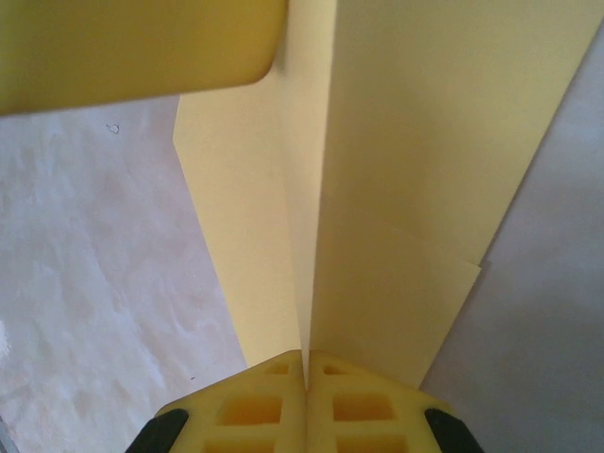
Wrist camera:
Q1. what's the real distance the surface at (356,339) to the surface at (295,292)
(Unit: cm) Number only.
A1. 2.2

Q2. Tell me the distance between the surface at (374,118) and the surface at (175,346). (Unit: cm) Number only.
A2. 9.8

Q3. distance camera the surface at (175,346)
(Unit: cm) Number only.
A3. 12.6

